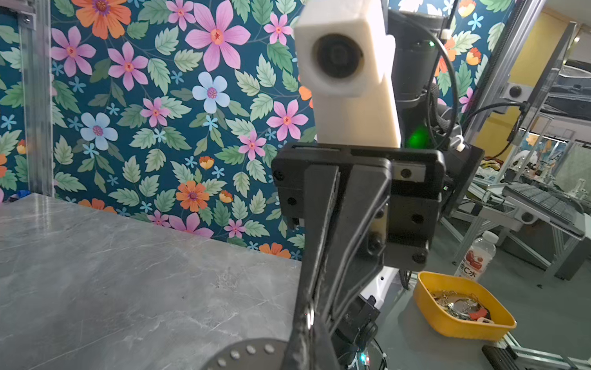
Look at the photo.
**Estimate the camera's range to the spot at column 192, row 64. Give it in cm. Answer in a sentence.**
Its depth is about 63.6 cm.

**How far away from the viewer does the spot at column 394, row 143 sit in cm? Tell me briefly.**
Maybe 16.5 cm.

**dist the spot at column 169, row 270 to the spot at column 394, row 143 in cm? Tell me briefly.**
57.4 cm

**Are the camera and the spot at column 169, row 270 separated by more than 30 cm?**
Yes.

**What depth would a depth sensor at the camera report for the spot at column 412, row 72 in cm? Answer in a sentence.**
The spot at column 412, row 72 sits about 19.6 cm away.

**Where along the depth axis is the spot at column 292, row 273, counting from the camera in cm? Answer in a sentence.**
Its depth is about 68.8 cm.

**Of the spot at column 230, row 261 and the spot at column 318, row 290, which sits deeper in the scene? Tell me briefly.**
Farther: the spot at column 230, row 261

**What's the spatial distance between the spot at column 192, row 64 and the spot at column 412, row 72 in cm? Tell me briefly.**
Close to 58.1 cm.

